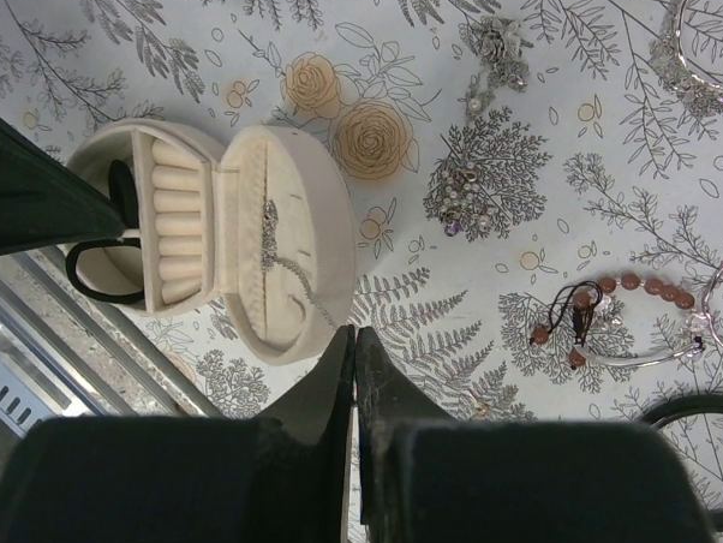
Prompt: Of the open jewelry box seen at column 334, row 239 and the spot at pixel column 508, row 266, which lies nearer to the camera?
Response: The open jewelry box seen at column 334, row 239

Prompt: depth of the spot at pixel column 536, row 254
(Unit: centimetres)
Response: Approximately 23.2 centimeters

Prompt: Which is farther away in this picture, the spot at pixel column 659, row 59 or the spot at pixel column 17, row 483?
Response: The spot at pixel column 659, row 59

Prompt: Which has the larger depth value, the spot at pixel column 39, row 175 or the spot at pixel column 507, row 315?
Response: The spot at pixel column 507, row 315

